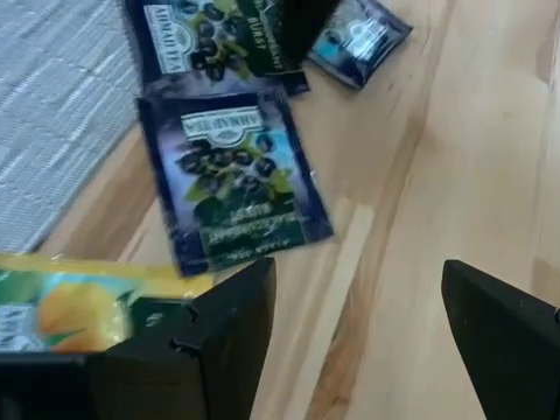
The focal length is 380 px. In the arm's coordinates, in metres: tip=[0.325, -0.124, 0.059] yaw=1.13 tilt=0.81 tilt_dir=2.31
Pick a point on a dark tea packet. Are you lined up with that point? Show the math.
Dark tea packet: at (209, 51)
Where the gripper would land if lowered straight down: (309, 305)
Error right in the picture ≈ -0.053 m
Error up in the picture ≈ 0.109 m
Picture right, in the arm's axes = (cos(yaw), sin(yaw)) = (cos(1.13), sin(1.13)) = (0.427, 0.904)
Picture up, in the arm's axes = (-sin(yaw), cos(yaw)) = (-0.904, 0.427)
Move = error right × picture right + error up × picture up = -0.053 × (0.427, 0.904) + 0.109 × (-0.904, 0.427) = (-0.121, -0.001) m
Goal = tip + move = (0.325, -0.124) + (-0.121, -0.001) = (0.204, -0.125) m
Length of the move = √((-0.121)² + (-0.001)²) = 0.121 m
Lined up (within 0.02 m)? 0.121 ≥ 0.02, so no
